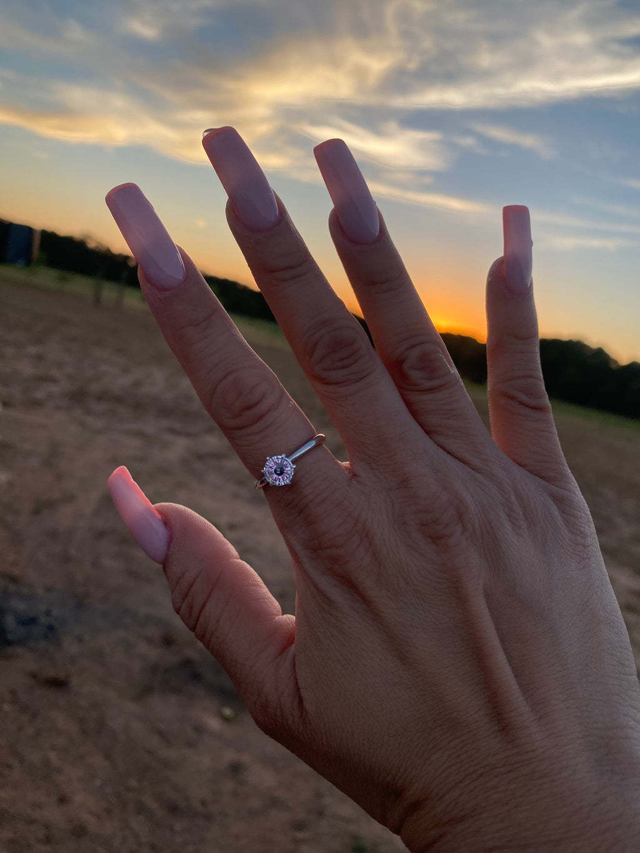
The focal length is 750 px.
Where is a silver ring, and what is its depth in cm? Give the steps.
Position in the image: (285, 465)
Edges: (256, 488), (322, 435)
Size in pixels = √((322 - 256)² + (488 - 435)²) = 85 px
Actual size ≈ 1.9 cm
Distance = focal length · actual size / size in pixels = 750 · 1.9 / 85 = 16.8 cm
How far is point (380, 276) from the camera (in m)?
0.178
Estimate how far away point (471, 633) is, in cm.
16.0
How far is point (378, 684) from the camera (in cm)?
15.6
